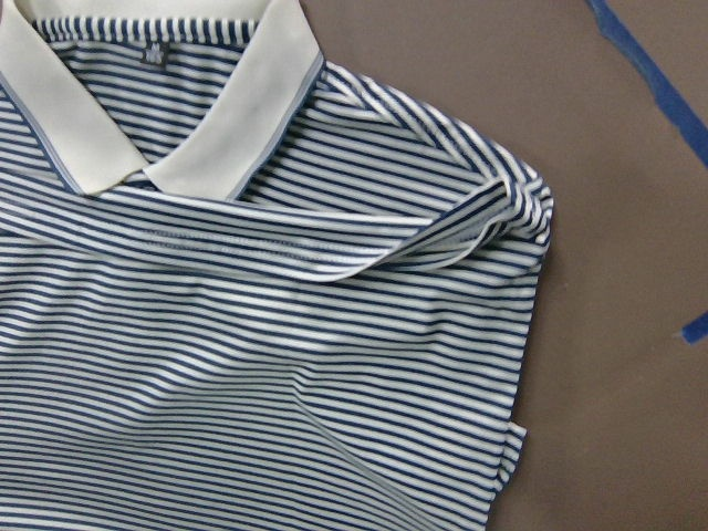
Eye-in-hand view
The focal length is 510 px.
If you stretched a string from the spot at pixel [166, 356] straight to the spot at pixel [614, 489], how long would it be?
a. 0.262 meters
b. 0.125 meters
a
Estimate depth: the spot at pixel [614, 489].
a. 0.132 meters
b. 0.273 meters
b
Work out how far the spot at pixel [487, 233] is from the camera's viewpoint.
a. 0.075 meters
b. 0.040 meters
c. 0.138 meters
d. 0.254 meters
d
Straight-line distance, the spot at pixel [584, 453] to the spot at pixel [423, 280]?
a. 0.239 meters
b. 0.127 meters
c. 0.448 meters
b
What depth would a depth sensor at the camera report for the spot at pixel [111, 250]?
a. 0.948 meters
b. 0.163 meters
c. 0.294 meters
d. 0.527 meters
c
